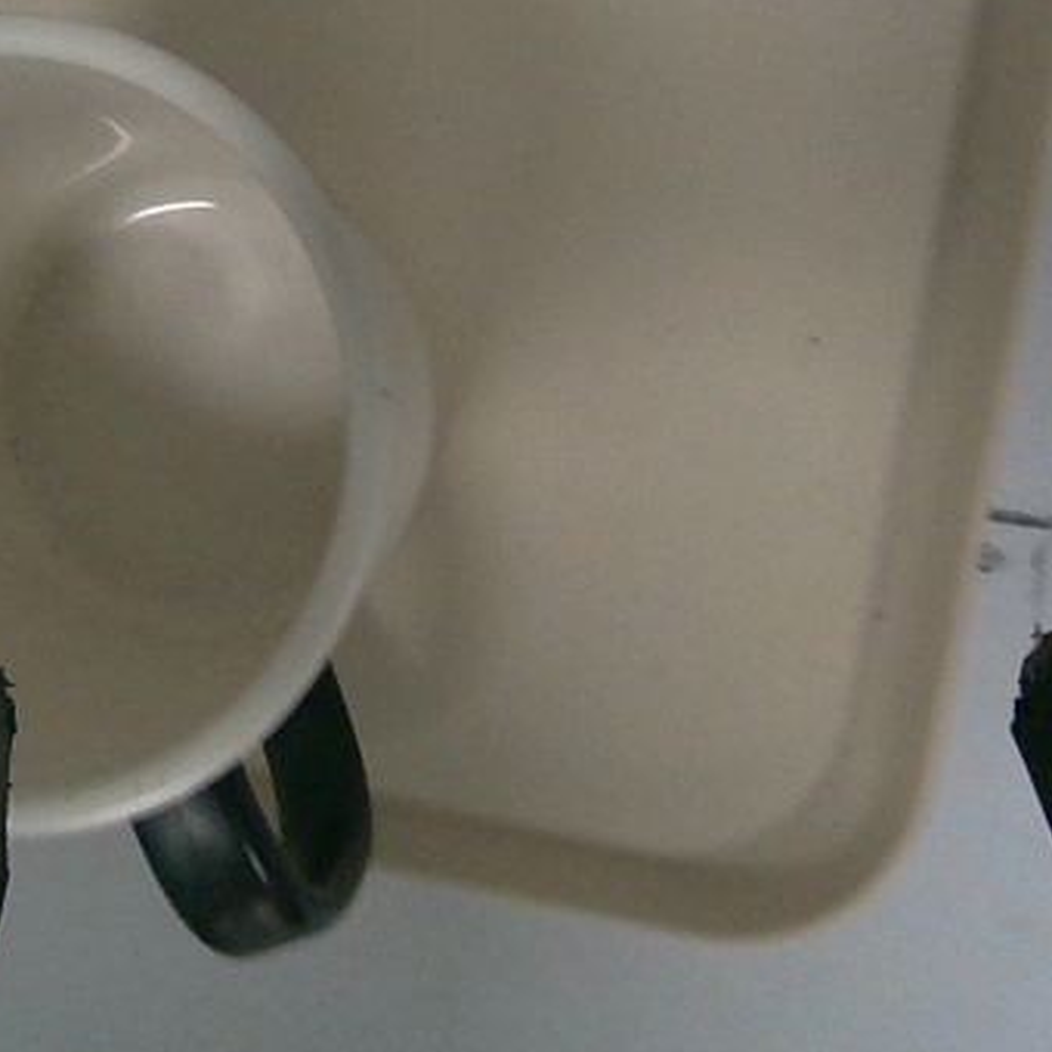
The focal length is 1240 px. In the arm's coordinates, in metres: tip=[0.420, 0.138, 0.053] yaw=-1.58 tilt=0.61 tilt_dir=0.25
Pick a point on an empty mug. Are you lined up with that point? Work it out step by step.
Empty mug: at (38, 422)
Where the gripper would land if lowered vertically: (522, 572)
Error right in the picture: about -0.090 m
Error up in the picture: about 0.026 m
Picture right, in the arm's axes = (cos(yaw), sin(yaw)) = (cos(-1.58), sin(-1.58)) = (-0.009, -1.000)
Picture up, in the arm's axes = (-sin(yaw), cos(yaw)) = (1.000, -0.009)
Move = error right * picture right + error up * picture up = -0.090 * (-0.009, -1.000) + 0.026 * (1.000, -0.009) = (0.027, 0.090) m
Target = tip + move = (0.420, 0.138) + (0.027, 0.090) = (0.447, 0.228) m
Distance to move = sqrt(0.027^2 + 0.090^2) = 0.094 m
Lined up (within 0.02 m)? 0.094 >= 0.02, so no
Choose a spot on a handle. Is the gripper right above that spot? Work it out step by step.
Handle: at (264, 843)
Where the gripper would land if lowered vertically: (522, 572)
Error right in the picture: about -0.031 m
Error up in the picture: about -0.031 m
Picture right, in the arm's axes = (cos(yaw), sin(yaw)) = (cos(-1.58), sin(-1.58)) = (-0.009, -1.000)
Picture up, in the arm's axes = (-sin(yaw), cos(yaw)) = (1.000, -0.009)
Move = error right * picture right + error up * picture up = -0.031 * (-0.009, -1.000) + (-0.031) * (1.000, -0.009) = (-0.031, 0.031) m
Target = tip + move = (0.420, 0.138) + (-0.031, 0.031) = (0.389, 0.169) m
Distance to move = sqrt((-0.031)^2 + 0.031^2) = 0.044 m
Lined up (within 0.02 m)? 0.044 >= 0.02, so no
